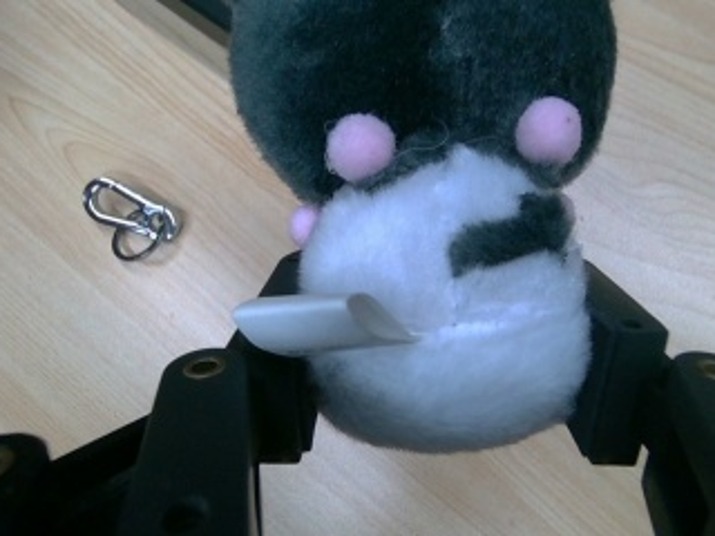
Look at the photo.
farther item, the spot at [188, 70] vs the spot at [443, 188] = the spot at [188, 70]
the spot at [354, 164] to the spot at [374, 92] straight line = 1.0 centimeters
dist the spot at [443, 188] to the spot at [204, 284] = 19.7 centimeters
